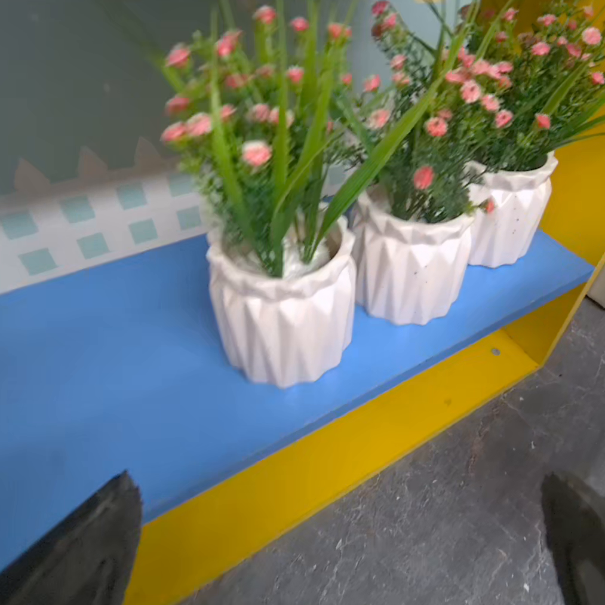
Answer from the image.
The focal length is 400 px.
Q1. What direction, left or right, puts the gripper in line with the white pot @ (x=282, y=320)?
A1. left

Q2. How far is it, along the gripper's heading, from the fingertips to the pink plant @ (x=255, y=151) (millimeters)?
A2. 100

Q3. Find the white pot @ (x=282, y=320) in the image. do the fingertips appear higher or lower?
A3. lower

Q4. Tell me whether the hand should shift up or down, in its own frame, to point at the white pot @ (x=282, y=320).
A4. down

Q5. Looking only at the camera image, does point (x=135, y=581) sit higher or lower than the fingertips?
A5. lower

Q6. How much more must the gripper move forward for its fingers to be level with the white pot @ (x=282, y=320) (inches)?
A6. 4.8

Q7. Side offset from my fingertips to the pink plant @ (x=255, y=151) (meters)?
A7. 0.033 to the left

